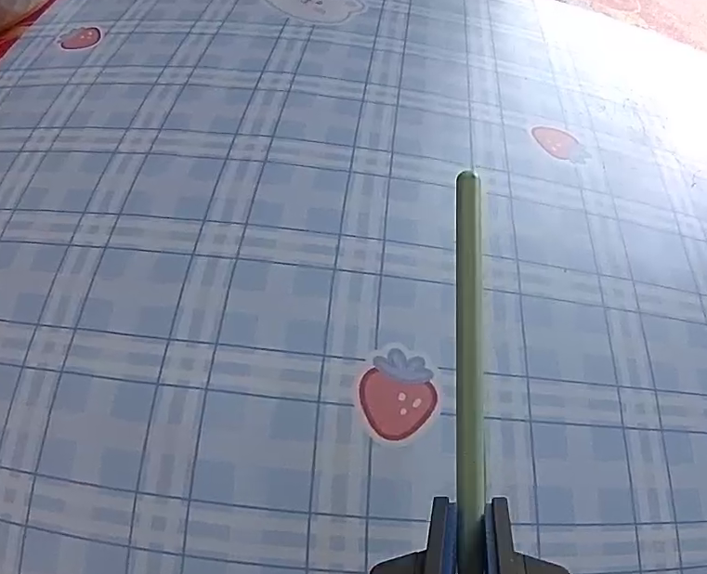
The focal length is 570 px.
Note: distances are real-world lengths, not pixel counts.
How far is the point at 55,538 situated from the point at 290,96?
20.3 centimetres

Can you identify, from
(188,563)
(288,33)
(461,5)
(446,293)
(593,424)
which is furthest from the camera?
(461,5)

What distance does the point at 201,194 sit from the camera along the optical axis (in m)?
0.215

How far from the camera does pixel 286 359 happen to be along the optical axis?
17.7cm

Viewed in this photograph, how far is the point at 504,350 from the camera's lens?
187 mm

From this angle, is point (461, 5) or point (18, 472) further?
point (461, 5)

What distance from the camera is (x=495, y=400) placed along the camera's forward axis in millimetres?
175

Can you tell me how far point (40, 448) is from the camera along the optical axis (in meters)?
0.152

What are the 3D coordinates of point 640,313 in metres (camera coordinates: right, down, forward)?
(0.111, 0.008, 0.203)

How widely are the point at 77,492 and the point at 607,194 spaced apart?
241 millimetres

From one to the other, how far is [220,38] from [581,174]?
198mm

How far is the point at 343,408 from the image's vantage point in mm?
169

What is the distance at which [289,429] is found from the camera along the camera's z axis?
0.164 meters

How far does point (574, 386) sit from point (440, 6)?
0.261m

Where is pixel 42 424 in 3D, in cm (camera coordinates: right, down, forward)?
(-9.9, 3.8, 15.7)

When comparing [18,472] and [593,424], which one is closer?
[18,472]

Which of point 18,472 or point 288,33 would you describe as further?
point 288,33

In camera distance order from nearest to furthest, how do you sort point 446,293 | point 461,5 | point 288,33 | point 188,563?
point 188,563 < point 446,293 < point 288,33 < point 461,5

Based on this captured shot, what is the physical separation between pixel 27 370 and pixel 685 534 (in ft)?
0.734

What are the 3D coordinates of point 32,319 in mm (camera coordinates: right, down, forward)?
(-113, 7, 177)

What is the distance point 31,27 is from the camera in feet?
0.950

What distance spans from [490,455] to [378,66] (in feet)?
0.663

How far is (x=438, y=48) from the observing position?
0.969 feet
